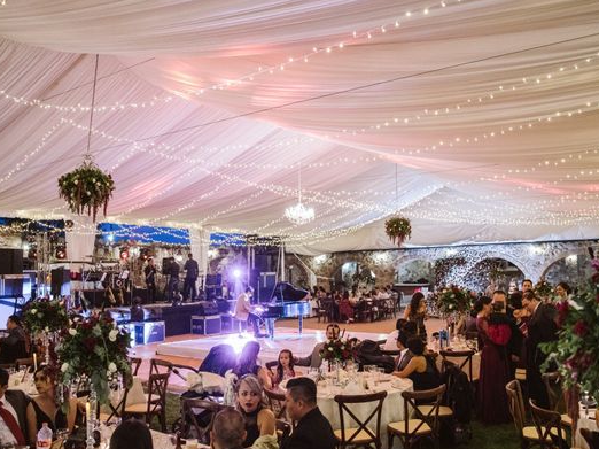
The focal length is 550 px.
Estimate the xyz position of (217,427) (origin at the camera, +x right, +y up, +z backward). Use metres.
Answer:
(-0.42, -1.05, -2.86)

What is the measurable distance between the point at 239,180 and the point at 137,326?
478 centimetres

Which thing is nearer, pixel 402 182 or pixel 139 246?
pixel 402 182

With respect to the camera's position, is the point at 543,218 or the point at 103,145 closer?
the point at 103,145

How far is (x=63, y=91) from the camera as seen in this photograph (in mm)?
7017

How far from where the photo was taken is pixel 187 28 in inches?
156

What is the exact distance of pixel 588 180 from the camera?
8.80 m

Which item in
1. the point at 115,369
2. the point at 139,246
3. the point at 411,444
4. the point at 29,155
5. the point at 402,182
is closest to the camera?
the point at 115,369

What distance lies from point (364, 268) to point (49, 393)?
61.2 ft

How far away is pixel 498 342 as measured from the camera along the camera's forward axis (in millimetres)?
6637

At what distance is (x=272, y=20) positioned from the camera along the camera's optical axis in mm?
3742

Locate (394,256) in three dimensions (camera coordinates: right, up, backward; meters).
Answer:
(3.77, -1.28, -21.70)

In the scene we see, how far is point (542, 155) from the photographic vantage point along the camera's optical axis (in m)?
6.96

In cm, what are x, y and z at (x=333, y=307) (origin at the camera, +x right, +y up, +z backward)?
(120, -291, -1936)

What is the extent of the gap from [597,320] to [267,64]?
11.7ft

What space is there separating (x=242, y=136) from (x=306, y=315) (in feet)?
42.2

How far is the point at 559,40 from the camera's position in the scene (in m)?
3.83

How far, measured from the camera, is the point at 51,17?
13.0ft

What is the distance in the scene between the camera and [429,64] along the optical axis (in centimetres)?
437

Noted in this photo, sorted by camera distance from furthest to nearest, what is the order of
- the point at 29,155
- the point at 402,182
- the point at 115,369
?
the point at 402,182 > the point at 29,155 > the point at 115,369

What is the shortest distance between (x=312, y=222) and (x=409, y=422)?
12693 mm

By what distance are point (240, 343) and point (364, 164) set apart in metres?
5.10
